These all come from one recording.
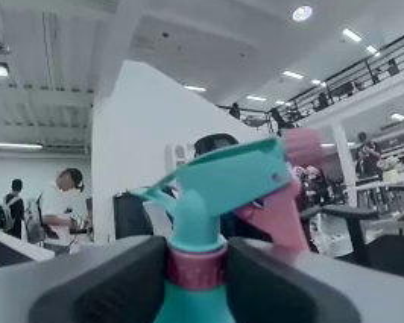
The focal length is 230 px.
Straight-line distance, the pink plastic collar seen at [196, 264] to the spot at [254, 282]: 2.8 centimetres.
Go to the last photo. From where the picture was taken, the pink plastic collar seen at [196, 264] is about 10.6 centimetres away.
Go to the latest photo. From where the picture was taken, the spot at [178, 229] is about 10.9 centimetres away.
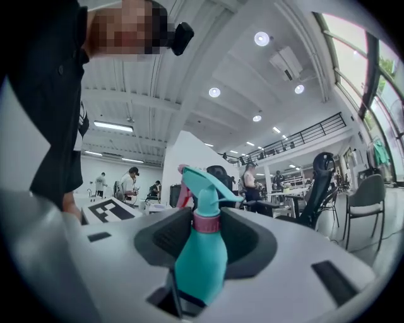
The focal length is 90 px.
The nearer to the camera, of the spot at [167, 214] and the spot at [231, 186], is the spot at [167, 214].
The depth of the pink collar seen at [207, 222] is 9.5 centimetres.
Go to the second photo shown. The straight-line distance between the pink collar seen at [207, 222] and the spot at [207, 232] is 1.2 centimetres.
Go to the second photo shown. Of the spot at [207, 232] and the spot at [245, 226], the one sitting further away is the spot at [207, 232].
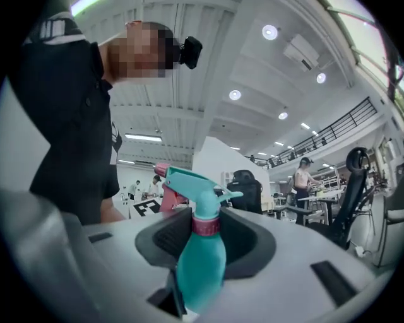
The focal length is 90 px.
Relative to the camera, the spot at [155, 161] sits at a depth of 442.8 centimetres.
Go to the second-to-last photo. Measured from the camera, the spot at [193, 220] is 9.9 centimetres away.
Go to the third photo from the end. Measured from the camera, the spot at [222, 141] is 110.8 centimetres away.
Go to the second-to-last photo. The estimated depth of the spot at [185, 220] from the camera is 9.2 centimetres.
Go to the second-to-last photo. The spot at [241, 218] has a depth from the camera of 7.4 centimetres.
